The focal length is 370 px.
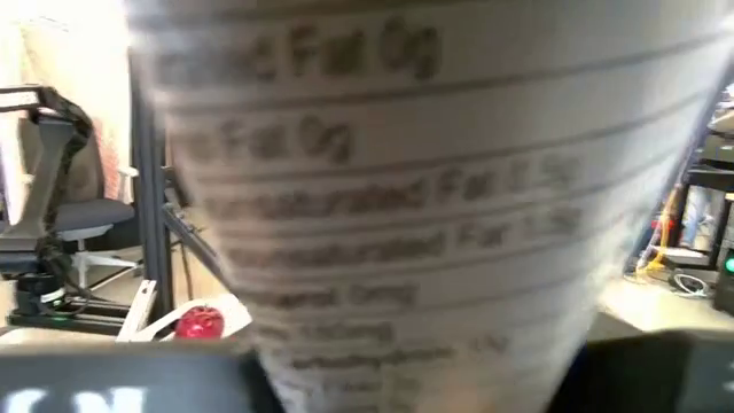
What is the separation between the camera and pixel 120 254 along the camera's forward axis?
294.9cm

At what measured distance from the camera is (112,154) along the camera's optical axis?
2893 mm

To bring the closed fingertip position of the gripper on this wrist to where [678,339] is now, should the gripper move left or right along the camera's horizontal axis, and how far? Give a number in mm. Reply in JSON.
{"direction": "right", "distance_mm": 21}

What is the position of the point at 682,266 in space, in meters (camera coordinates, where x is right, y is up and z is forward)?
(2.735, -0.543, 3.168)

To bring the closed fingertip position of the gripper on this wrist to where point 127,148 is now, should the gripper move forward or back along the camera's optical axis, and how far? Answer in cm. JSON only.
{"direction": "forward", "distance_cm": 285.4}

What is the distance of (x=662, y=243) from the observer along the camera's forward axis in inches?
135.93

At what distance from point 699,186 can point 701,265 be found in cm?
67.2

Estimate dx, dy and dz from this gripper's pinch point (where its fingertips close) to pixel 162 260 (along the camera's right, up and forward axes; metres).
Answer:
(-0.335, -0.073, 0.482)

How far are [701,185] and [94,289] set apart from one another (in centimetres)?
477.7

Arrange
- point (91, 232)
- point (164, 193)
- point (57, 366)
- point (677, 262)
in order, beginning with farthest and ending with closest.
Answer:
1. point (677, 262)
2. point (91, 232)
3. point (164, 193)
4. point (57, 366)

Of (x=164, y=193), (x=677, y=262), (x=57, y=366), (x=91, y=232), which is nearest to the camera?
(x=57, y=366)

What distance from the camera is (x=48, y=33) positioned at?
8.645 ft

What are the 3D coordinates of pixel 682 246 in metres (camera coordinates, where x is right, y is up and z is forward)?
(2.913, -0.389, 3.375)

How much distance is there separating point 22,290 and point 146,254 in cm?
24.6

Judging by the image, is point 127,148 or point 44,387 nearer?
point 44,387

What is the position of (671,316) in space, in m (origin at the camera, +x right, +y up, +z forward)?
(2.107, -0.774, 2.532)

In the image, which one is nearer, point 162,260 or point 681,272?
point 162,260

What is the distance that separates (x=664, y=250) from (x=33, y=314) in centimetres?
424.5

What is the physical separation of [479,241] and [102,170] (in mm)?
3473

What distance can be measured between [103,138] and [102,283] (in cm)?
111.6

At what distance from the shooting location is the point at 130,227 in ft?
9.475

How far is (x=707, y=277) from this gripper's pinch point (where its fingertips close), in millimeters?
3959

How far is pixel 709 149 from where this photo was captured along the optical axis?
3.072 m

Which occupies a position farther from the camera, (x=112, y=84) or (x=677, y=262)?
(x=677, y=262)

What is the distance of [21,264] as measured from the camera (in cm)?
59.9

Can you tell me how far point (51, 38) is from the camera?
263.9 centimetres

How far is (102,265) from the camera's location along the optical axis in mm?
2753
